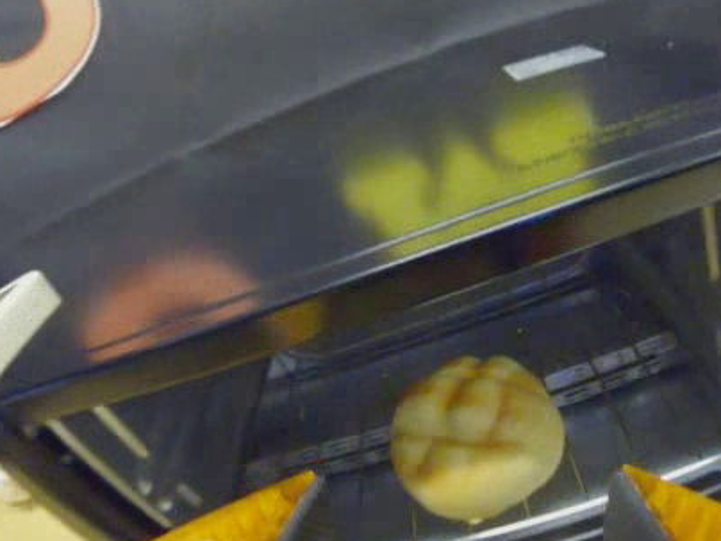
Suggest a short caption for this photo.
Scored bun inside a dark oven
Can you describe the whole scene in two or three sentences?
A round, golden bun with a criss-cross pattern on top sits on a rack inside a dark oven. Two orange gripper tips reach in from the bottom of the view. The oven's dark, shiny surface shows blurry yellow-green and orange-pink patches.
Could you estimate how far the spot at (712, 420) is from the camera (cm)? Roughly is fine. Say it as you would aloud.
Twenty-three centimetres.
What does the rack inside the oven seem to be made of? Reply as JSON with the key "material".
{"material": "metal"}
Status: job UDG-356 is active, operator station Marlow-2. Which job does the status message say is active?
The active job is UDG-356.
Is the golden bun at (477, 436) at a shallower depth than the black electric oven at (568, 145)? True or false?
False.
